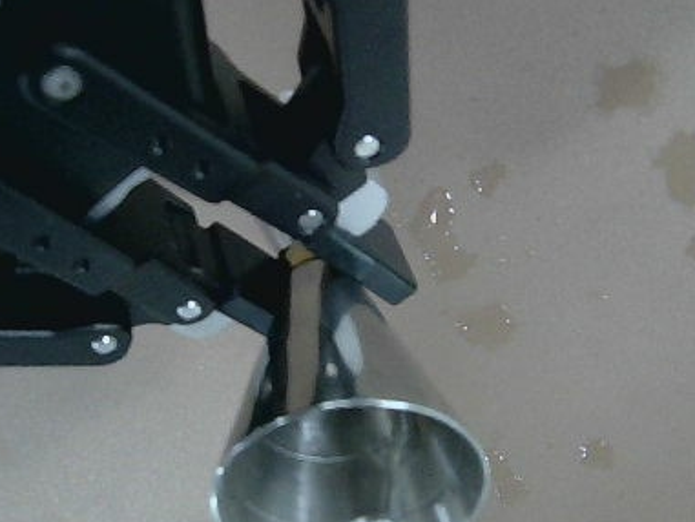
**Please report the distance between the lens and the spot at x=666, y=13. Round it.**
Around 11 inches

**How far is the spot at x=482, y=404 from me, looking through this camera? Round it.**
Around 13 inches

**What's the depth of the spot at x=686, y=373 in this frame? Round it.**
Around 12 inches

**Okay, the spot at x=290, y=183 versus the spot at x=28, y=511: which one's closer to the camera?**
The spot at x=290, y=183

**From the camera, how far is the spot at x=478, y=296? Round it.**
Around 12 inches

